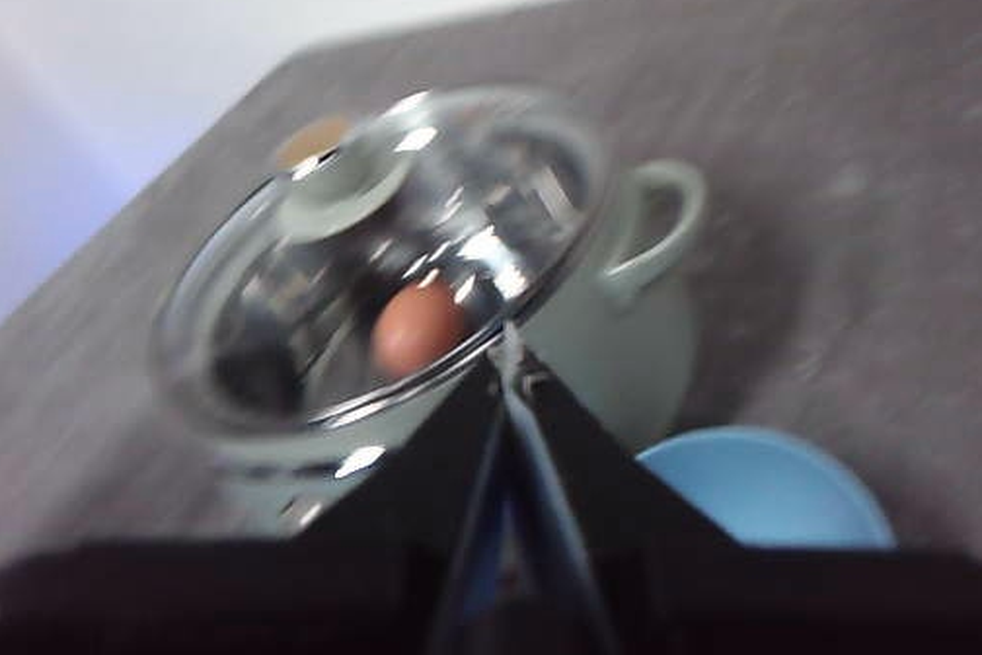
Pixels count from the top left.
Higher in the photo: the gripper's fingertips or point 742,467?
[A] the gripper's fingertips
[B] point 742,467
[A]
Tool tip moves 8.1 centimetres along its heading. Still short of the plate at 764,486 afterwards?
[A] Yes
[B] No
[A]
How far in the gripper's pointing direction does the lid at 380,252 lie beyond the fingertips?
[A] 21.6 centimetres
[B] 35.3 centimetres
[B]
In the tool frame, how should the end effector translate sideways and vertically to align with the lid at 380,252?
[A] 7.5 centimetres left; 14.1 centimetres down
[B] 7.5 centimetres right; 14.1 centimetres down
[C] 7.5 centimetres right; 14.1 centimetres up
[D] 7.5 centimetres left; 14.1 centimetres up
[A]
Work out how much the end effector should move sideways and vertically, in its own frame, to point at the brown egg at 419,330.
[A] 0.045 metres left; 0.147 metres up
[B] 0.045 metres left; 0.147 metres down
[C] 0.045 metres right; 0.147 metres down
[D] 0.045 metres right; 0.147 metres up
[B]
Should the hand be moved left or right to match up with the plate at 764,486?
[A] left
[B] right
[B]
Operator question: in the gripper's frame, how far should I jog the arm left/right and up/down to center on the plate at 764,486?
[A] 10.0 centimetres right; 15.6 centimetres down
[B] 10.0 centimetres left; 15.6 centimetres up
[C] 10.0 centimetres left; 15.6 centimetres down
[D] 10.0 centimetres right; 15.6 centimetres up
[A]
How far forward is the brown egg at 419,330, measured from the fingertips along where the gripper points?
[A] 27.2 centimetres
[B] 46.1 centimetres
[A]
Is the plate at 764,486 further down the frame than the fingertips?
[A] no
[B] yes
[B]
